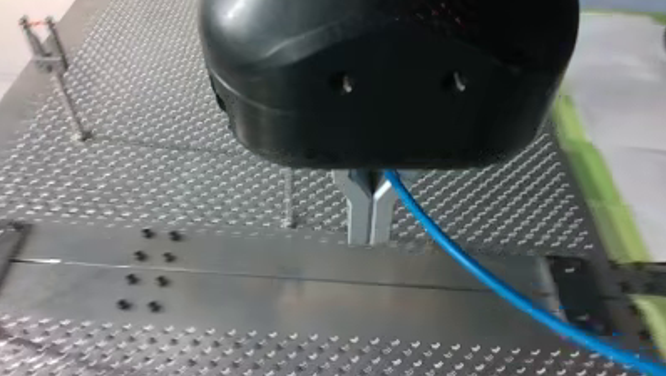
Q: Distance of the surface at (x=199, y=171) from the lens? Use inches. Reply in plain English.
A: The surface at (x=199, y=171) sits 25.1 in from the camera.
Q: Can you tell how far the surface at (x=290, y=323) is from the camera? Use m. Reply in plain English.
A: The depth of the surface at (x=290, y=323) is 0.507 m.
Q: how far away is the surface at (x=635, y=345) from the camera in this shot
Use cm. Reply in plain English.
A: The z-distance from the camera to the surface at (x=635, y=345) is 52.1 cm.
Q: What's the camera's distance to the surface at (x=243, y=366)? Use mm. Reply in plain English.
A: Seen from the camera, the surface at (x=243, y=366) lies at a depth of 472 mm.
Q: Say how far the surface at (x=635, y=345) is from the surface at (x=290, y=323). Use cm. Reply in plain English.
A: distance from the surface at (x=635, y=345) to the surface at (x=290, y=323) is roughly 35.3 cm
